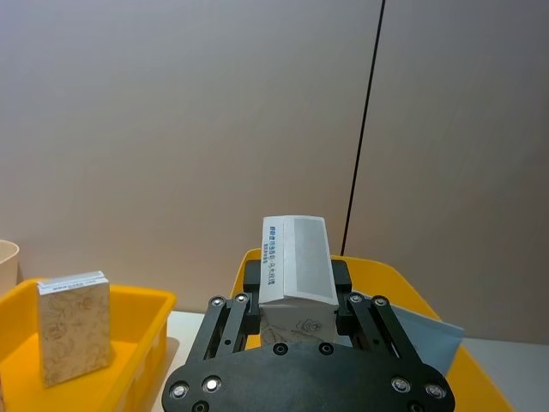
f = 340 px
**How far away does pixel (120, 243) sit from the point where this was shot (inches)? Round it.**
Roughly 19 in

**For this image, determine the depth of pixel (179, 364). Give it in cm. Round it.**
Roughly 39 cm

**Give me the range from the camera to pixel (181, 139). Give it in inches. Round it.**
Roughly 18 in

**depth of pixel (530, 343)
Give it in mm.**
Roughly 543 mm

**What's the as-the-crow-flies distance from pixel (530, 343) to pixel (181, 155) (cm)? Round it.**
Roughly 62 cm

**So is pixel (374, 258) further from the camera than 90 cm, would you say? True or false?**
False

